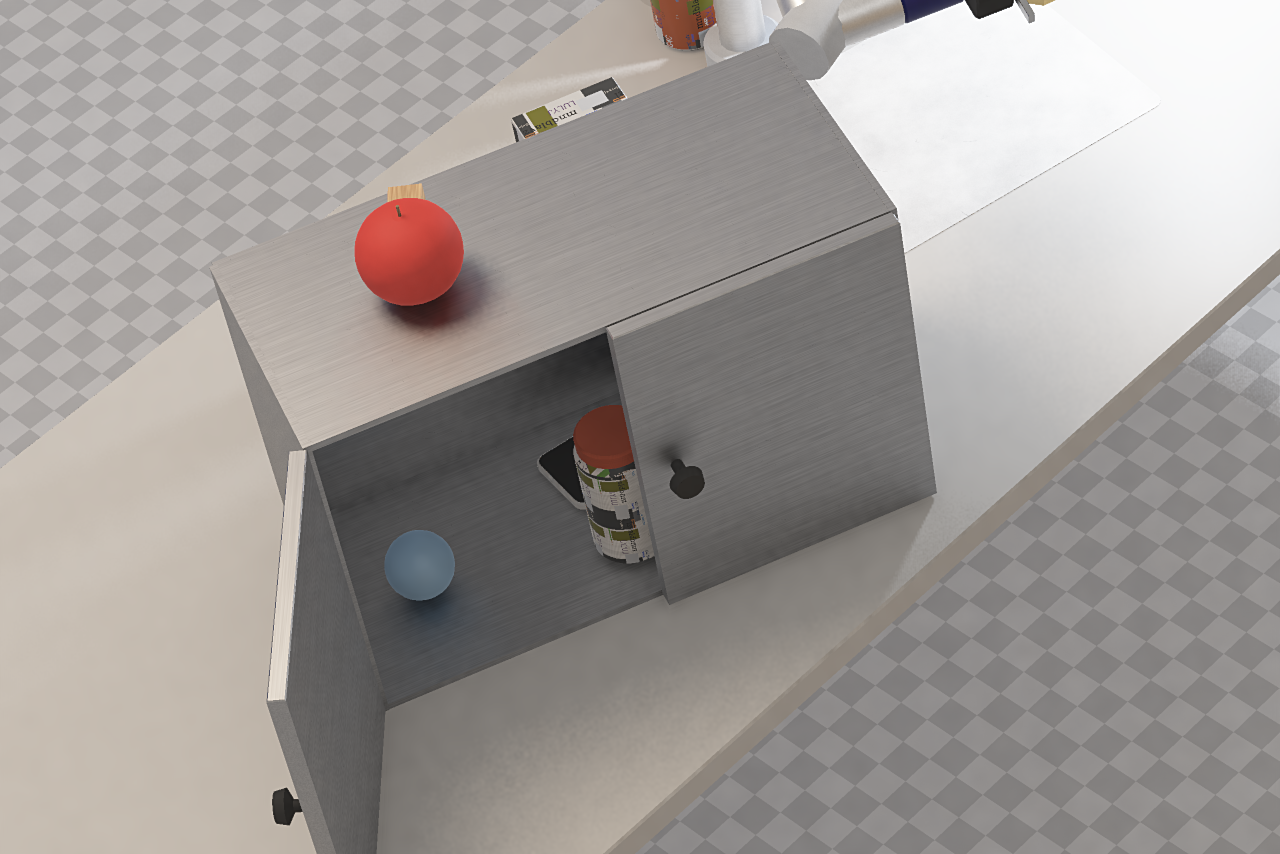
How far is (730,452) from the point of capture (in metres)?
3.179

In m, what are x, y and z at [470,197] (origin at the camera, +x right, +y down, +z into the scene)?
(-0.131, -0.178, 3.171)

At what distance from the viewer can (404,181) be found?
143.87 inches

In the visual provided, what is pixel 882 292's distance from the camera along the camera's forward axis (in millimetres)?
3128

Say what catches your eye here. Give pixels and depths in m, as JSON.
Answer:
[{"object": "ball", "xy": [419, 565], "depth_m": 3.265}]

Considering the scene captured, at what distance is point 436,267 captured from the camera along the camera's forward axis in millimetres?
3053

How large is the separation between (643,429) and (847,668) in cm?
91.8

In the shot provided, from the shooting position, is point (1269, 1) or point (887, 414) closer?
point (887, 414)

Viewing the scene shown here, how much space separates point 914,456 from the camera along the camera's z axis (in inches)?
128.68

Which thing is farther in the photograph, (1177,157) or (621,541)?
(1177,157)

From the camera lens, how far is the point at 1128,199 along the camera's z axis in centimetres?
350.9

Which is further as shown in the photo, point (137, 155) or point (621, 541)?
point (137, 155)

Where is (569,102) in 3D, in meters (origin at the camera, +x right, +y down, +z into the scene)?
(-0.059, -0.273, 3.447)

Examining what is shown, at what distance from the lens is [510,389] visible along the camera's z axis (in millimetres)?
3378

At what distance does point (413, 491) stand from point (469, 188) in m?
0.323

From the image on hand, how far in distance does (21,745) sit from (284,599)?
1.471ft

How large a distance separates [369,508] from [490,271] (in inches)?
13.60

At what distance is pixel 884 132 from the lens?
142.00 inches
